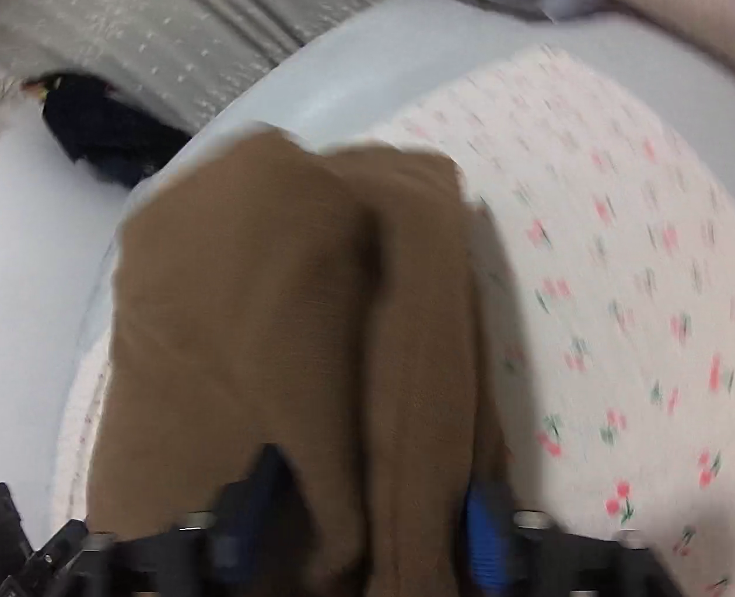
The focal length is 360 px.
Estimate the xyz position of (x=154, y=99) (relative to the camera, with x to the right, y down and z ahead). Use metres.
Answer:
(-1.351, -1.366, 1.776)

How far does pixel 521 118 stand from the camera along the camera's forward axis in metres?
0.234

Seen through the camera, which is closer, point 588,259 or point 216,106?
point 588,259

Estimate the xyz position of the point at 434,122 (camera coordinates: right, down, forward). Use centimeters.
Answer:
(5.9, -16.0, 29.2)

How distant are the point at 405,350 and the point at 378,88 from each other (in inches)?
16.29

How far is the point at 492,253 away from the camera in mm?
194

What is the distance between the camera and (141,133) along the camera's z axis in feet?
5.856

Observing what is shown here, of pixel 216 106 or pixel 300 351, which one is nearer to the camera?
pixel 300 351

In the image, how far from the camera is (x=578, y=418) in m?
0.127

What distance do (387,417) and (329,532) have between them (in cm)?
3.7

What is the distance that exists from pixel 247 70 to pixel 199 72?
1.005 ft

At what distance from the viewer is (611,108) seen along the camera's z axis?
0.626 feet

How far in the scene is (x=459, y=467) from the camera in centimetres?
9.3

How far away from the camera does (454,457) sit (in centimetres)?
9.3

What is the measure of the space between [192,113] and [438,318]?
98.60 inches

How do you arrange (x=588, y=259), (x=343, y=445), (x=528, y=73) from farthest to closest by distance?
(x=528, y=73), (x=588, y=259), (x=343, y=445)

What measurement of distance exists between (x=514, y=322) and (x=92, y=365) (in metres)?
0.817

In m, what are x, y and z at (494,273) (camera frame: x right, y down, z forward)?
(0.069, -0.015, 0.187)

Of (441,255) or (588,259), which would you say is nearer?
(441,255)

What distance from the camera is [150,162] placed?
1.937m

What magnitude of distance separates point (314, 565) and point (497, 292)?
15.3 centimetres

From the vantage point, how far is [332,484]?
0.290ft

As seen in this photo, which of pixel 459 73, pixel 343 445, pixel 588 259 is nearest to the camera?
pixel 343 445
